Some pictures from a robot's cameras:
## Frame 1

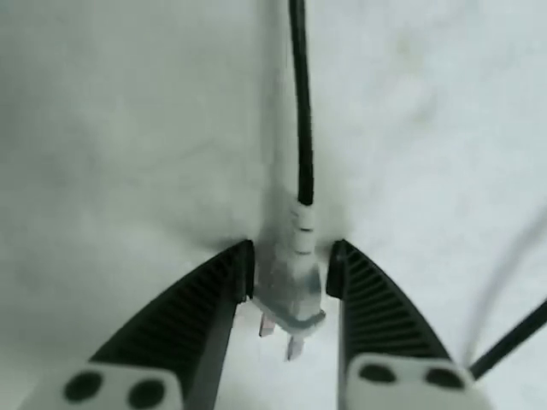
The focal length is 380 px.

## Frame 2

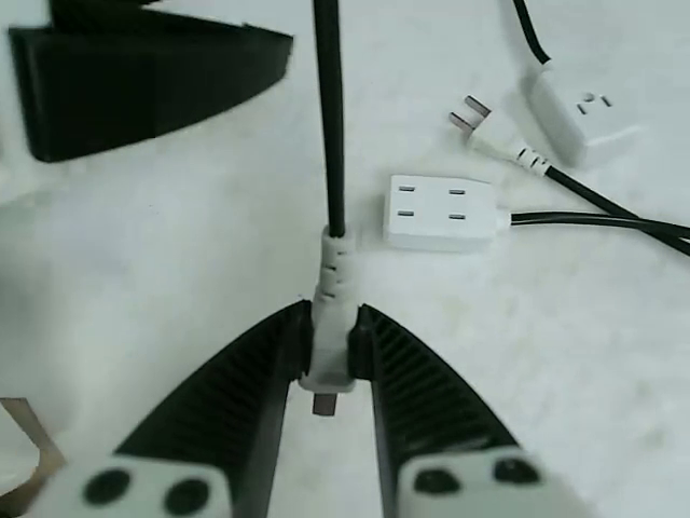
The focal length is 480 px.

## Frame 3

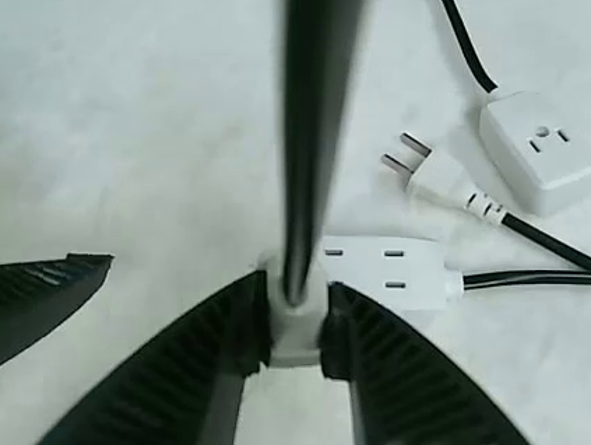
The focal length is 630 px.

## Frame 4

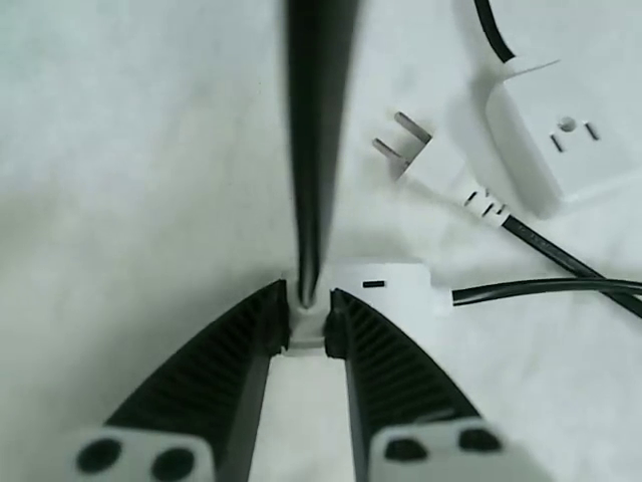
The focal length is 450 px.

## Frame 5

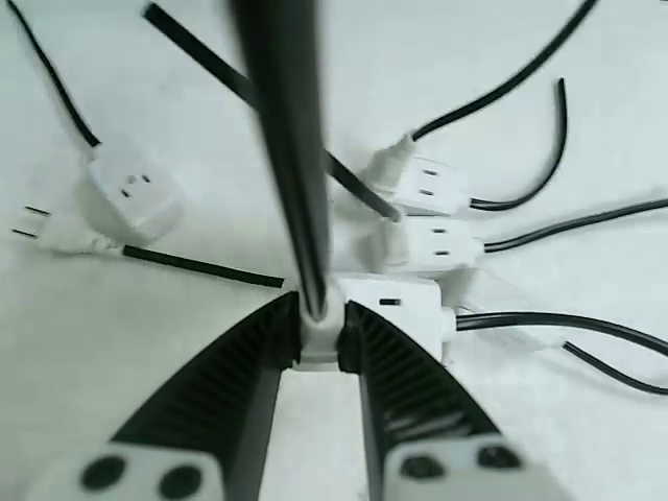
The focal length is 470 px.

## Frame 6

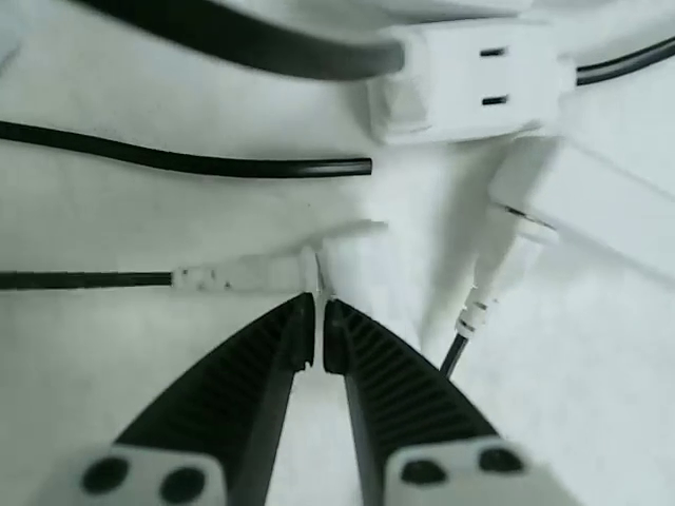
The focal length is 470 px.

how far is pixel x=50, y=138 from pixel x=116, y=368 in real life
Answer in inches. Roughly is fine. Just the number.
3
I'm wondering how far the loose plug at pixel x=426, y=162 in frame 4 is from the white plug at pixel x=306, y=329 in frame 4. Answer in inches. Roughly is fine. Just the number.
3
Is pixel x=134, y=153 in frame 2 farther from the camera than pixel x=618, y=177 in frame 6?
Yes
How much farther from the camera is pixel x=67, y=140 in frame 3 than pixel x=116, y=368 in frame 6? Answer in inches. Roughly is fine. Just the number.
5
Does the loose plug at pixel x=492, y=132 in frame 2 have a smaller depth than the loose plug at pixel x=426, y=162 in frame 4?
No
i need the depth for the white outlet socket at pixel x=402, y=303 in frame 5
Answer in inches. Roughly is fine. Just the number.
7
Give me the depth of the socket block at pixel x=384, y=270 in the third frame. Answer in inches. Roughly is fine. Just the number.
9
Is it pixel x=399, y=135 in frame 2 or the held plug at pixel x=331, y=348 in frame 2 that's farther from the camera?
pixel x=399, y=135 in frame 2
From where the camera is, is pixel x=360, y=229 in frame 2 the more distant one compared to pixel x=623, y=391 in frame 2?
Yes
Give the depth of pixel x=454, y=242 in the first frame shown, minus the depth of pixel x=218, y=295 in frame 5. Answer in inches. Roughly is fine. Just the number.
-5
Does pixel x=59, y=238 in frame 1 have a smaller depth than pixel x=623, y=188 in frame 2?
Yes
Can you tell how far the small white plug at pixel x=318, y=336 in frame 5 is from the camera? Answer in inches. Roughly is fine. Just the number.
5
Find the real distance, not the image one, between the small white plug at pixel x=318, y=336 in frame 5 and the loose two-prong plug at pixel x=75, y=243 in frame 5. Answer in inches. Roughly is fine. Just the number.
7
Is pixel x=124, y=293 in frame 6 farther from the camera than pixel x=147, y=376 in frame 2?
No
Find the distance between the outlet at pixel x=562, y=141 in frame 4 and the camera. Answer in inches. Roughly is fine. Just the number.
6
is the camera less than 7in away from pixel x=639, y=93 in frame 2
No
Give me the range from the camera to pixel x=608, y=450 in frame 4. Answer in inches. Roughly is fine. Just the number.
6
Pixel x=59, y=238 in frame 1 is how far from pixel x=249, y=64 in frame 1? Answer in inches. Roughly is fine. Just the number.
3
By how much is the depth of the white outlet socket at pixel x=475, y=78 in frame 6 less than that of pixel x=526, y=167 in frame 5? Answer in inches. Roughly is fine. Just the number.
6
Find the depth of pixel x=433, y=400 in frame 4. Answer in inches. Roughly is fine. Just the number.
3
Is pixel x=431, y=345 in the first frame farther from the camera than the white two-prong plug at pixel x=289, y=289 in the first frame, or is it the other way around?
white two-prong plug at pixel x=289, y=289 in the first frame
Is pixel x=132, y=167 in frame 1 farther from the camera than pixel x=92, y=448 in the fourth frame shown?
Yes
